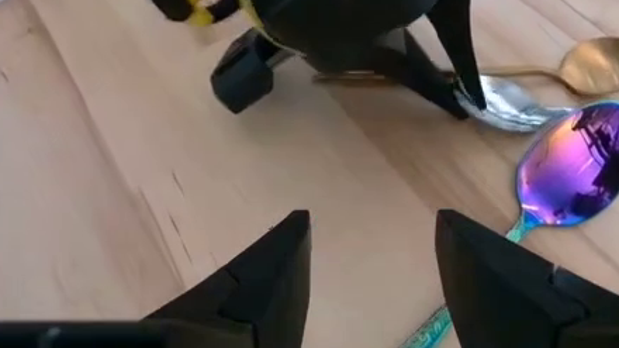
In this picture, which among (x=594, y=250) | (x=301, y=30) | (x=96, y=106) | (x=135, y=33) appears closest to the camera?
(x=301, y=30)

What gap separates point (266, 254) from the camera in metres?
0.080

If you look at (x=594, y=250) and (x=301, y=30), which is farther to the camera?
(x=594, y=250)

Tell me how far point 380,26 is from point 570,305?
0.118 metres

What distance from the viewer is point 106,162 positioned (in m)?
0.237

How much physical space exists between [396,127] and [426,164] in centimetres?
2.7

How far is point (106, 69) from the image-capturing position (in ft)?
0.876

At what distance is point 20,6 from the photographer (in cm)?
29.5

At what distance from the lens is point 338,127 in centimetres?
24.2

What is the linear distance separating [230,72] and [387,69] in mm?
74

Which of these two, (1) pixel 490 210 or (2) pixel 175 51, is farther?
(2) pixel 175 51

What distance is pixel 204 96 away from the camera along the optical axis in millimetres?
255

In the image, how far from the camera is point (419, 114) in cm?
24.3

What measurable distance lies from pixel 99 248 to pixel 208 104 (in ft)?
0.296

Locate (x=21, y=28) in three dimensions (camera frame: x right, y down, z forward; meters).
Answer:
(-0.178, -0.090, 0.286)

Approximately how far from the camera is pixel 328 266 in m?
0.207

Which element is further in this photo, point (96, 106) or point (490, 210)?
point (96, 106)

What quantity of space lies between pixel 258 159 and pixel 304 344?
0.092 metres

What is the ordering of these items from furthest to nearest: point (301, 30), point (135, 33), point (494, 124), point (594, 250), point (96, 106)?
point (135, 33)
point (96, 106)
point (494, 124)
point (594, 250)
point (301, 30)

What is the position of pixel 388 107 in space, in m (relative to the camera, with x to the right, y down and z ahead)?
(0.044, -0.036, 0.246)

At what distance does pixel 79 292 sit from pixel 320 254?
10.6cm

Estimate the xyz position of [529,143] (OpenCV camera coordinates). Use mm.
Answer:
(116, -16, 232)

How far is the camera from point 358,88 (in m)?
0.254
